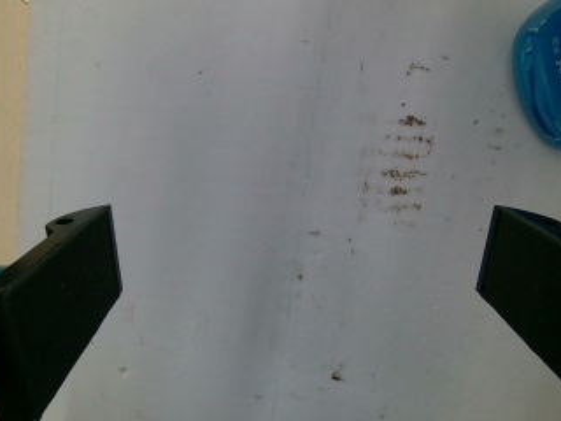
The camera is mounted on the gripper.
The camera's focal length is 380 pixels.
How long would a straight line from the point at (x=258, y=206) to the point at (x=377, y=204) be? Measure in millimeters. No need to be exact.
79
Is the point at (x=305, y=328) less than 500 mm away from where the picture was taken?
yes
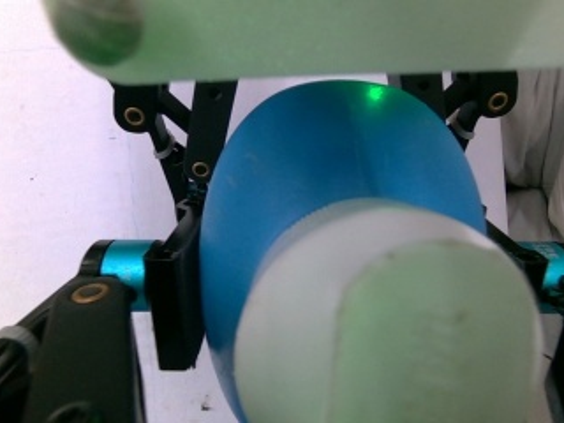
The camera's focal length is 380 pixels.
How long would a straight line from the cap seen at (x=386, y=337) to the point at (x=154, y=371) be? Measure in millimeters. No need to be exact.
291
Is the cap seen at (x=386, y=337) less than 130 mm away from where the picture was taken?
yes
